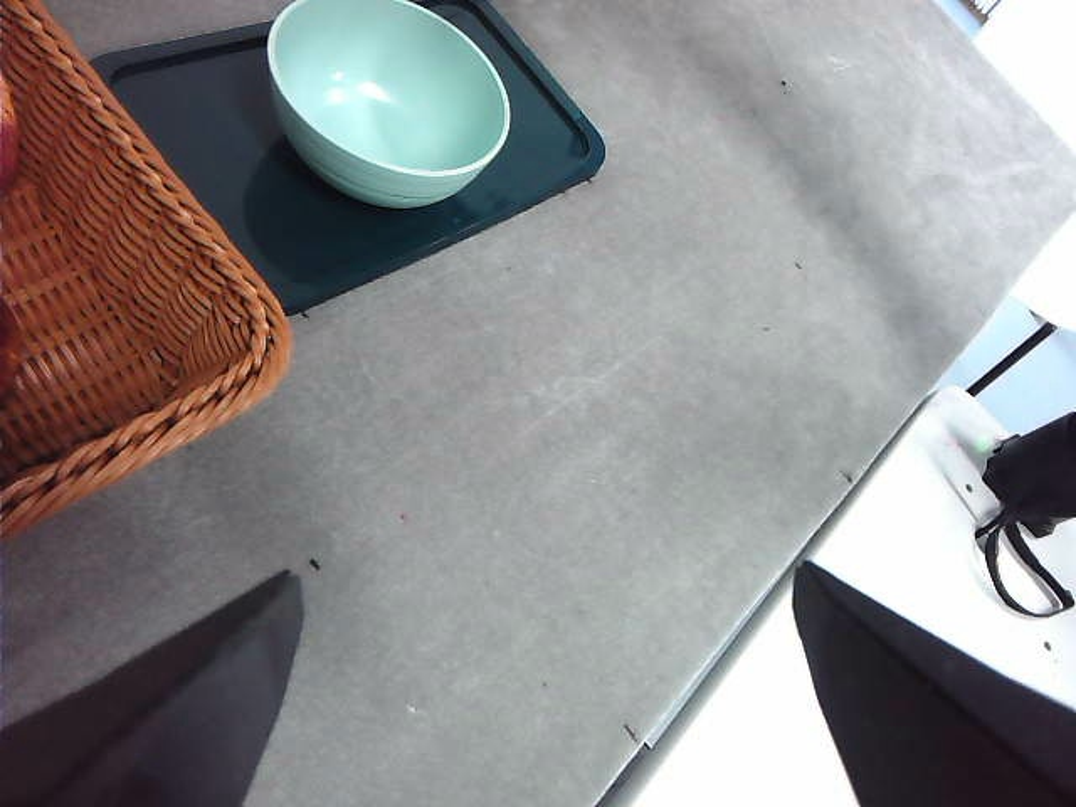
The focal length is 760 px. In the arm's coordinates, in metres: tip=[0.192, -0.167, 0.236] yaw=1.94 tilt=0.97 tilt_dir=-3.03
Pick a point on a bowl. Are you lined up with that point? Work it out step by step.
Bowl: at (390, 98)
Where the gripper would land, going straight down: (359, 764)
Error right in the picture ≈ -0.031 m (measured parallel to the ground, though from here the point appears right of the landing spot)
Error up in the picture ≈ 0.343 m
Picture right, in the arm's axes = (cos(yaw), sin(yaw)) = (cos(1.94), sin(1.94)) = (-0.361, 0.933)
Picture up, in the arm's axes = (-sin(yaw), cos(yaw)) = (-0.933, -0.361)
Move = error right × picture right + error up × picture up = -0.031 × (-0.361, 0.933) + 0.343 × (-0.933, -0.361) = (-0.309, -0.153) m
New position = tip + move = (0.192, -0.167) + (-0.309, -0.153) = (-0.117, -0.320) m
Length of the move = √((-0.309)² + (-0.153)²) = 0.345 m
Lined up (within 0.02 m)? 0.345 ≥ 0.02, so no
